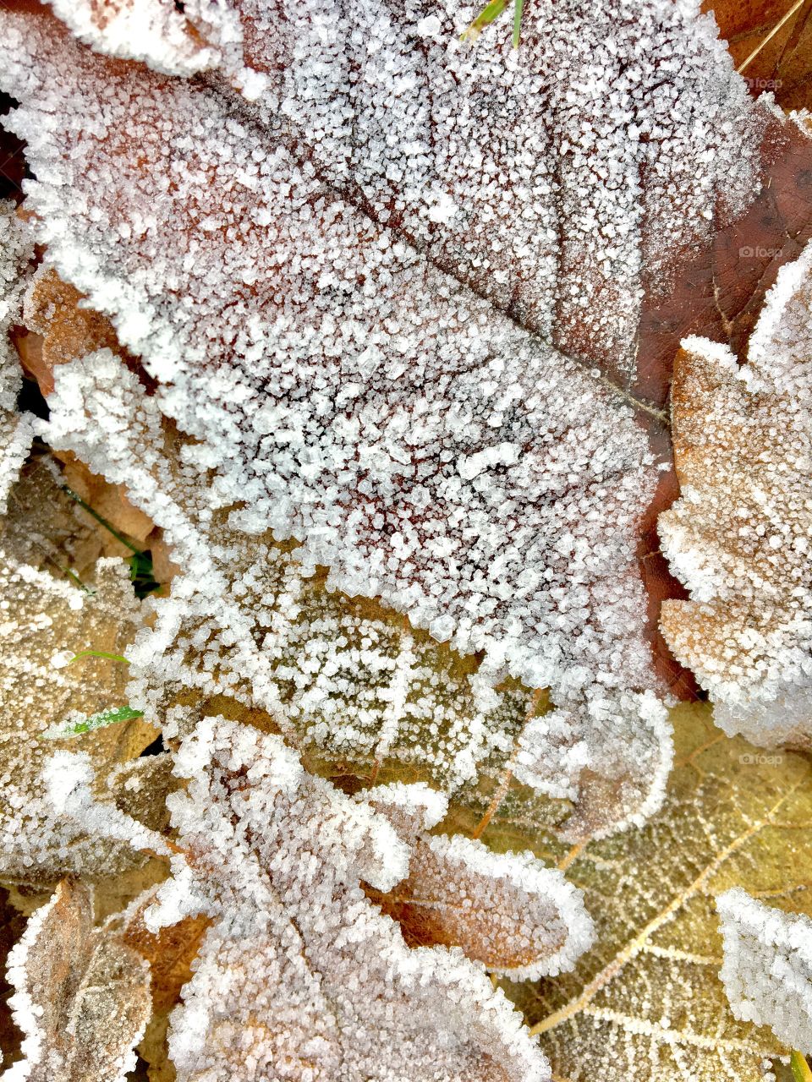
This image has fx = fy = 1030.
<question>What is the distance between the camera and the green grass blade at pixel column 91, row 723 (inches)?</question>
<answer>5.5</answer>
